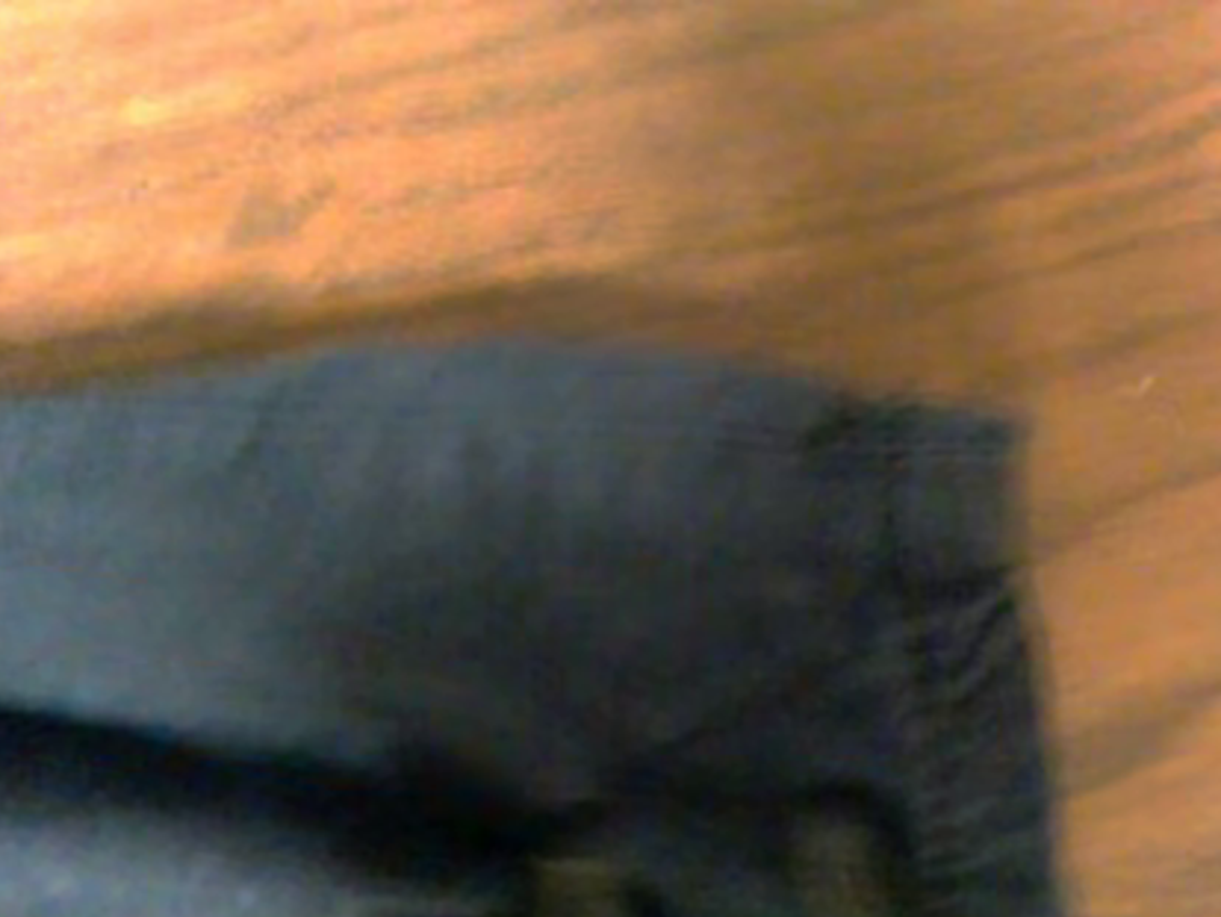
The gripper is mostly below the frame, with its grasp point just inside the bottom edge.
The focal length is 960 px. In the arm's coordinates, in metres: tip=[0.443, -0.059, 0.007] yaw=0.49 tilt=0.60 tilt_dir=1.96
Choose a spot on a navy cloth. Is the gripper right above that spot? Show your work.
Navy cloth: at (272, 638)
Going straight down, the gripper lands at: (694, 852)
Offset right in the picture ≈ -0.047 m
Offset up in the picture ≈ 0.024 m
Picture right, in the arm's axes = (cos(yaw), sin(yaw)) = (cos(0.49), sin(0.49)) = (0.882, 0.471)
Picture up, in the arm's axes = (-sin(yaw), cos(yaw)) = (-0.471, 0.882)
Move = offset right * picture right + offset up * picture up = -0.047 * (0.882, 0.471) + 0.024 * (-0.471, 0.882) = (-0.053, -0.001) m
Target = tip + move = (0.443, -0.059) + (-0.053, -0.001) = (0.390, -0.060) m
Length of the move = sqrt((-0.053)^2 + (-0.001)^2) = 0.053 m
Lined up (within 0.02 m)? 0.053 >= 0.02, so no
